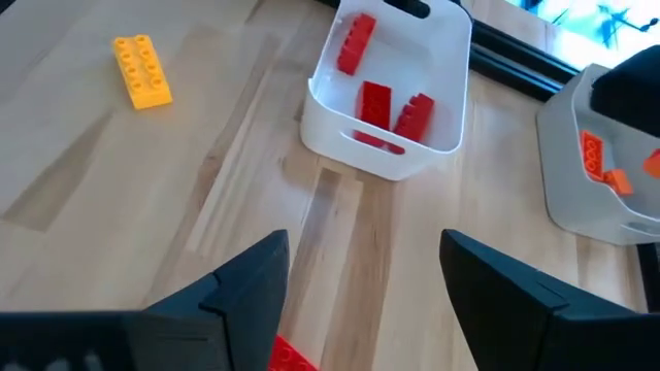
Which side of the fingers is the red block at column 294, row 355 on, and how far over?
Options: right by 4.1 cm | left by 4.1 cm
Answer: left by 4.1 cm
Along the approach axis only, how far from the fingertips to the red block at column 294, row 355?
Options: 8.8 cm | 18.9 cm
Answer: 8.8 cm
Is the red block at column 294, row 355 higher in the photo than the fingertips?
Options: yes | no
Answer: no
